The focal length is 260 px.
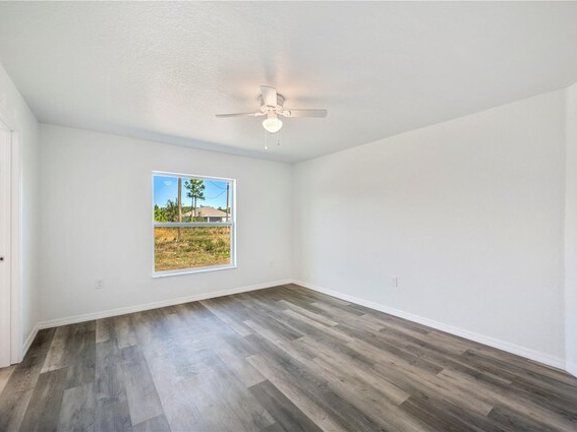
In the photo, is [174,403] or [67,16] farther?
[174,403]

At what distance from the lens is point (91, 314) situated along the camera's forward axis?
3.56 m

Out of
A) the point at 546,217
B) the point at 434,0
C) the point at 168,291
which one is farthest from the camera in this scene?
the point at 168,291

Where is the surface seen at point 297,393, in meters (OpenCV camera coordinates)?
(0.07, 1.35, 2.00)

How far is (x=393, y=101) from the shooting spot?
8.47 ft

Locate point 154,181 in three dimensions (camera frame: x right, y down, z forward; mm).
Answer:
(-2060, -534, 4146)

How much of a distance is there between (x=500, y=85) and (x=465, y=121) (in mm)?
689

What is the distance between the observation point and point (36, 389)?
6.97ft

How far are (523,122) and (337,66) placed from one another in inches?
78.9

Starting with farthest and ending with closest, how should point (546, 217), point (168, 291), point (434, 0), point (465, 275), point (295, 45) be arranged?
point (168, 291) > point (465, 275) > point (546, 217) > point (295, 45) > point (434, 0)

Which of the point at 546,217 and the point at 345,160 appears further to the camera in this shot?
the point at 345,160

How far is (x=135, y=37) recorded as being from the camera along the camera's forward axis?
174 cm

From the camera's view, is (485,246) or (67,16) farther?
(485,246)

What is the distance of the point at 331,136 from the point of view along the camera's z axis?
3.72 metres

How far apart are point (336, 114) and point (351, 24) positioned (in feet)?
4.41

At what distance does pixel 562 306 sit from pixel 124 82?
171 inches

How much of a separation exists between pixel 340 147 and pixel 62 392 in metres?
4.20

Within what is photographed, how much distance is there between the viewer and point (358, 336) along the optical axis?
9.75 ft

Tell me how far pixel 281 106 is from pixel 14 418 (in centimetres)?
305

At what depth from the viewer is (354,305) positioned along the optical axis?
407 cm

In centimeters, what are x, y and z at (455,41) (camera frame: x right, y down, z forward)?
(111, -116, 170)

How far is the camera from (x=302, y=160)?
5.17 metres

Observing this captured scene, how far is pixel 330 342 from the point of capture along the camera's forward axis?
286cm
